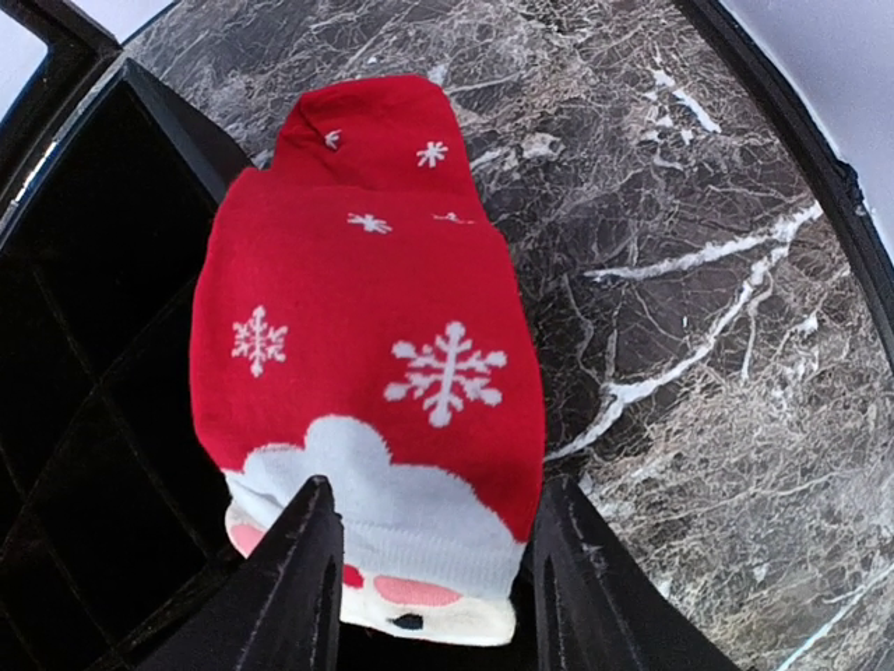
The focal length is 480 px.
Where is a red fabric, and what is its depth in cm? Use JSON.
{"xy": [355, 292], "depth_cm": 10.1}
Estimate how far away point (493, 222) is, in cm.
18.2
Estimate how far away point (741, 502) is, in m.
0.158
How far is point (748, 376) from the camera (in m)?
0.161
